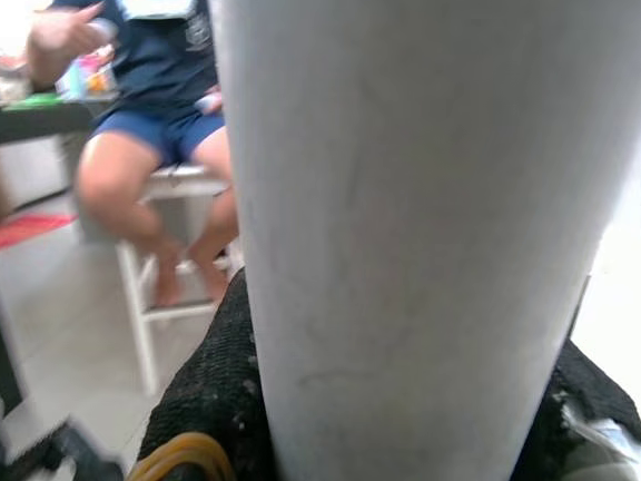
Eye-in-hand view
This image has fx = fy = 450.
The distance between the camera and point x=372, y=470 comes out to 5.5 cm.
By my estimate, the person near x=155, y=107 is 108.3 cm from the camera.
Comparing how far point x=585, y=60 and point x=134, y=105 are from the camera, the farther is point x=134, y=105.
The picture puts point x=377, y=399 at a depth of 5.6 cm.
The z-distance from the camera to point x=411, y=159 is 4.6 cm.
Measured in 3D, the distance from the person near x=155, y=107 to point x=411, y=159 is 115.6 cm.
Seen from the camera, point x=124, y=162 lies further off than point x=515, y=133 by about 96.1 cm.
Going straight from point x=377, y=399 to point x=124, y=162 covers 106.5 cm.
